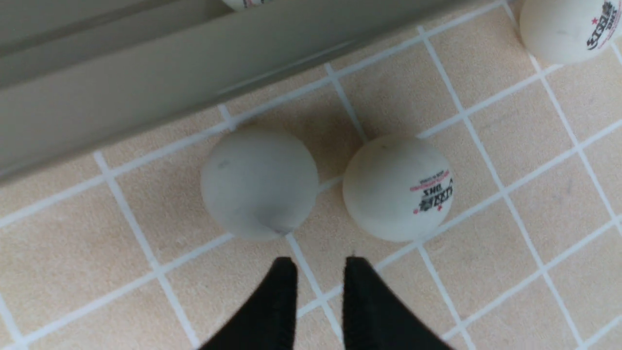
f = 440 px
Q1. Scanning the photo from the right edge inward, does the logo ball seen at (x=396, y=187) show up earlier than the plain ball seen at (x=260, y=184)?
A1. Yes

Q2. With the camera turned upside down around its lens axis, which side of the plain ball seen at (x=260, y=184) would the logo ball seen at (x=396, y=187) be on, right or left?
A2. Left

